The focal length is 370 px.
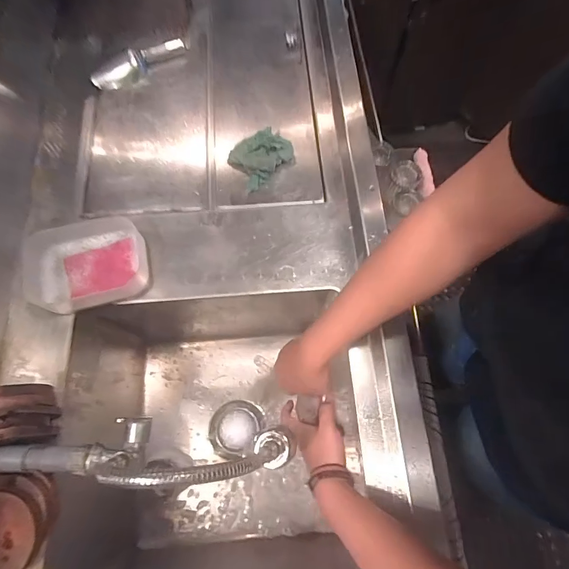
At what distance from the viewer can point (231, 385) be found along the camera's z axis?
797 millimetres

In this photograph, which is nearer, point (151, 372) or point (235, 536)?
point (235, 536)

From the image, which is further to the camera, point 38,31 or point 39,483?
point 38,31

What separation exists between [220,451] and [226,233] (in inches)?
18.50

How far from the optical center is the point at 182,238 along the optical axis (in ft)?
1.928

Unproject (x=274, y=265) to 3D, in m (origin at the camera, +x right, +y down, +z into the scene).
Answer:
(-0.016, -0.030, 0.565)

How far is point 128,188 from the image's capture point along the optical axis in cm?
61.9

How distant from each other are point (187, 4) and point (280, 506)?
1.037 m

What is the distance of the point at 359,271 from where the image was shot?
0.419 meters

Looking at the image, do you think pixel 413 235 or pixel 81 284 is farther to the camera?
pixel 81 284

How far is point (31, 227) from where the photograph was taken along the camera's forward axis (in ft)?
1.958

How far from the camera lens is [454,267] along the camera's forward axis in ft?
1.190

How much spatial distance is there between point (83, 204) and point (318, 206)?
389 millimetres

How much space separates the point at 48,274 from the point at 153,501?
0.472 m

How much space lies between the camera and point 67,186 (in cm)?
62.9

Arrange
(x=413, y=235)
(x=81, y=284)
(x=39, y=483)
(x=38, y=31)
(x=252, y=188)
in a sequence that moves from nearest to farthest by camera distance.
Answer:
(x=413, y=235) < (x=39, y=483) < (x=81, y=284) < (x=252, y=188) < (x=38, y=31)

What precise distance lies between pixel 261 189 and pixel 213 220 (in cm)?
9.6

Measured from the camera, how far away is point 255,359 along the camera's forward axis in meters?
0.822

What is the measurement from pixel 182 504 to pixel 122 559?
0.412ft

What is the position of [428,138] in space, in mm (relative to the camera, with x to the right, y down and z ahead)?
(680, -690, 1728)

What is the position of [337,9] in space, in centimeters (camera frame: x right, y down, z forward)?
(16.0, -83.6, 110.9)

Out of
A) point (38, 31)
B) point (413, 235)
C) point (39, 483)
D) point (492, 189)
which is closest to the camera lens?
point (492, 189)

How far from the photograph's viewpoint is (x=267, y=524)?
2.317 ft
